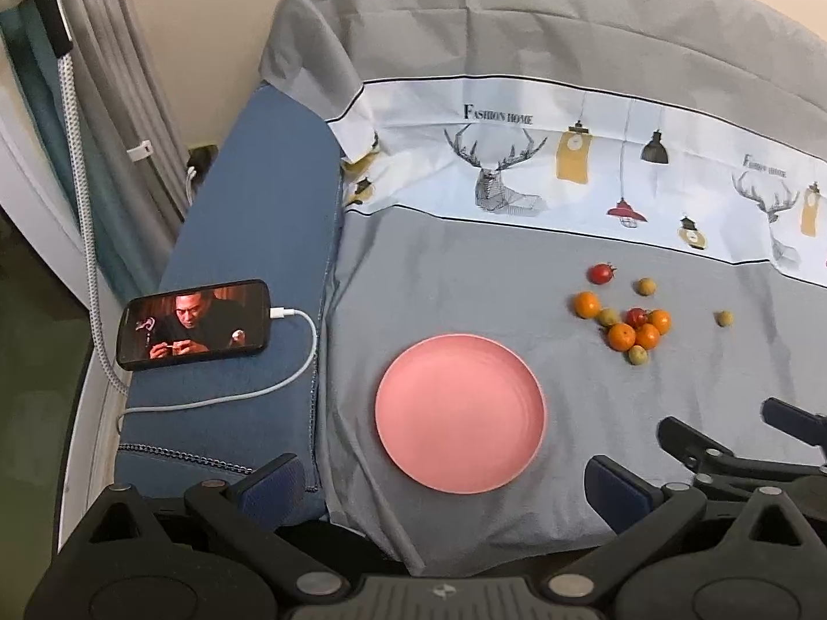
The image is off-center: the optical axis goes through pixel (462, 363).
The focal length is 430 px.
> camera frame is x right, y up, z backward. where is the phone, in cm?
[-21.8, 3.2, -35.7]
